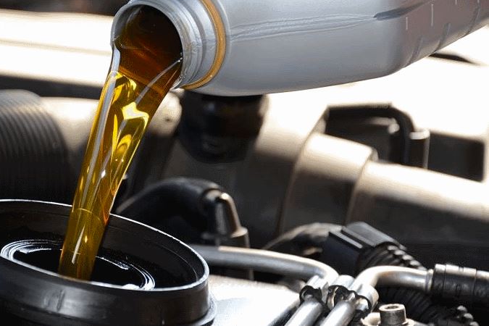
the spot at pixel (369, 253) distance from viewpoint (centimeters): 71.1
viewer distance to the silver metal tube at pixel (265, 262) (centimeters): 69.4
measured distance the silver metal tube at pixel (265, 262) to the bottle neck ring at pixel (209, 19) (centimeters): 18.3
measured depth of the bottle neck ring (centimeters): 55.1
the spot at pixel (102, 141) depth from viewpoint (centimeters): 57.9
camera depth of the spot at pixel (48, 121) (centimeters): 84.8
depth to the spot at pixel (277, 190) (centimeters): 84.5
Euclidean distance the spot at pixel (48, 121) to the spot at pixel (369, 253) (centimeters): 22.9
